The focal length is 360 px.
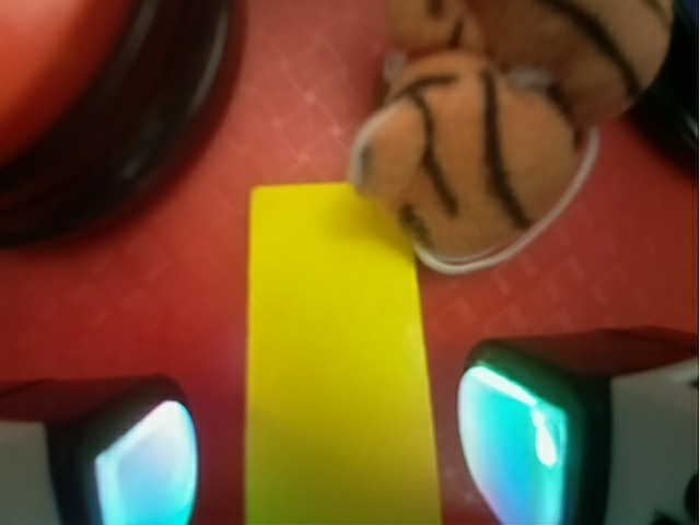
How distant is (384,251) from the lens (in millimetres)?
65

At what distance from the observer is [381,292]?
0.06m

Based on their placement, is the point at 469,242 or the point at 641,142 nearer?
the point at 469,242

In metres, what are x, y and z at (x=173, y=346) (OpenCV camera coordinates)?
(-0.032, 0.016, 0.071)

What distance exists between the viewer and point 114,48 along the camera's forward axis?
0.04m

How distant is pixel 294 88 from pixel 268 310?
0.04 metres

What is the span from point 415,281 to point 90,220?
60mm

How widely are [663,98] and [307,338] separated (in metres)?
0.09

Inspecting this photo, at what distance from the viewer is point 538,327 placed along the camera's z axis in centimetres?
7.5

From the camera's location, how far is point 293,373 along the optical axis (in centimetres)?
6.1

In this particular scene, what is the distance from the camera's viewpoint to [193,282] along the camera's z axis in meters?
0.07

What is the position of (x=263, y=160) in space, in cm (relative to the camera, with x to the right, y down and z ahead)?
(-1.4, -2.1, 7.0)

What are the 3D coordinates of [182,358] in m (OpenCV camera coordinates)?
(-0.030, 0.018, 0.071)

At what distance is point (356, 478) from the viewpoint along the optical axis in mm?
59

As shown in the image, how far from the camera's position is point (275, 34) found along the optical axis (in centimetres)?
6.9

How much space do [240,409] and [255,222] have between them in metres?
0.04

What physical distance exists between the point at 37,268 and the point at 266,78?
6.0 cm

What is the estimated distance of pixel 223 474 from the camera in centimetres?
7.3

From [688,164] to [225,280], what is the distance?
0.11 m
